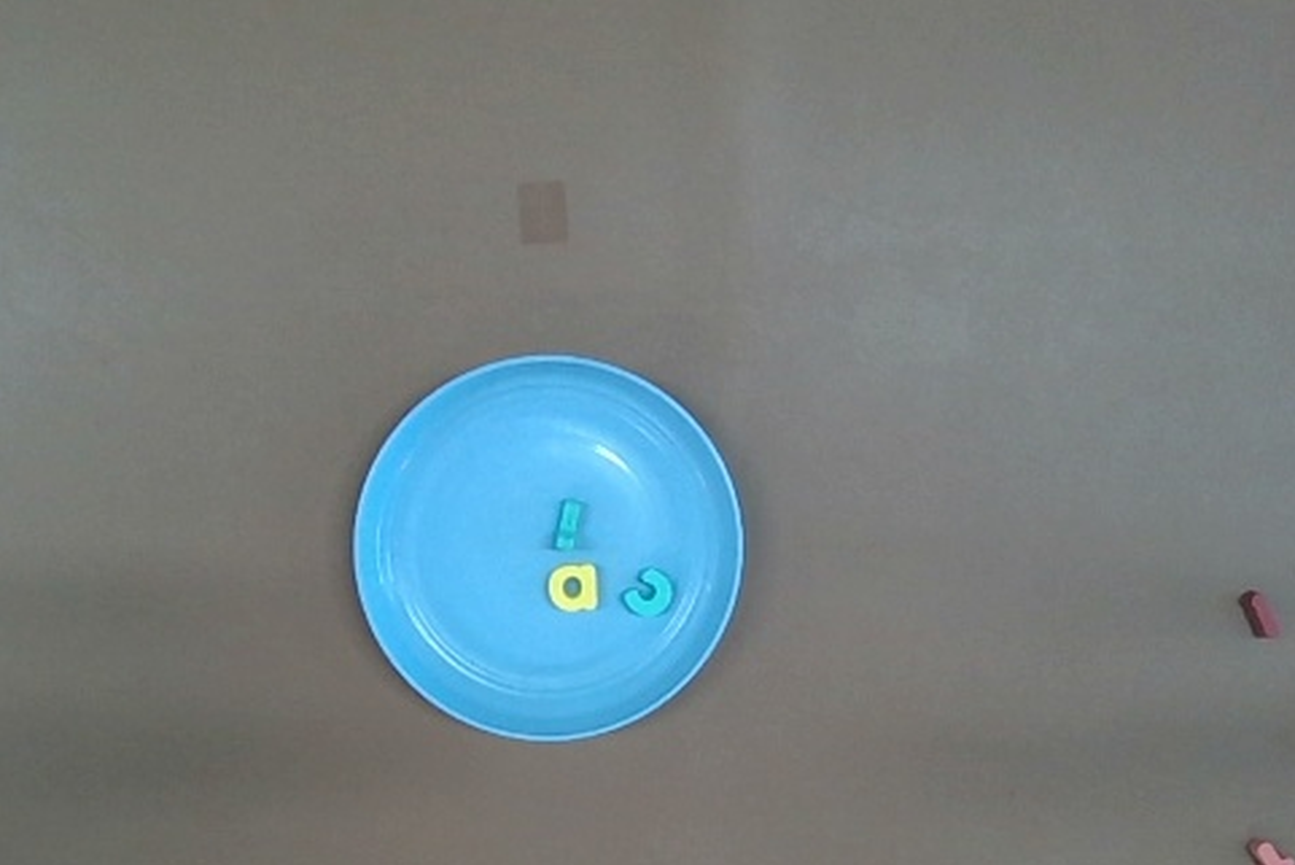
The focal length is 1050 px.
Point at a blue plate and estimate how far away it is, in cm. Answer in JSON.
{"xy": [547, 524], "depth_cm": 55.3}
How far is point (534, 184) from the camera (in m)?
0.527
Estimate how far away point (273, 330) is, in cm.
53.5
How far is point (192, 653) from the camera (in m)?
0.561
